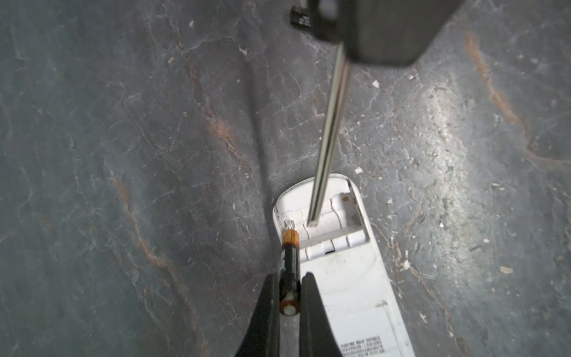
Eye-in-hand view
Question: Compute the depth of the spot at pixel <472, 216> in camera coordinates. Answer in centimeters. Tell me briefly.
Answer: Estimated at 12.2 cm.

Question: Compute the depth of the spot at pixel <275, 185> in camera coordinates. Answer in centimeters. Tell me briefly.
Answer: Estimated at 14.3 cm.

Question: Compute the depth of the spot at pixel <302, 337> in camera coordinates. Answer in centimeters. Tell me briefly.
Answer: Estimated at 6.6 cm.

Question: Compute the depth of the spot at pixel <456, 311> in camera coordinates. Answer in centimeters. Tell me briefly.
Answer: Estimated at 12.5 cm.

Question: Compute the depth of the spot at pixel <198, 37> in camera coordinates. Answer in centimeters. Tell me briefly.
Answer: Estimated at 15.0 cm.

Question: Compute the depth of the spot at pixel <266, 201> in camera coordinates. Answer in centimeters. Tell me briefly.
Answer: Estimated at 14.5 cm.

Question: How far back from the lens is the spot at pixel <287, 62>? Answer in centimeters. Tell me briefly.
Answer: Depth: 13.9 cm.

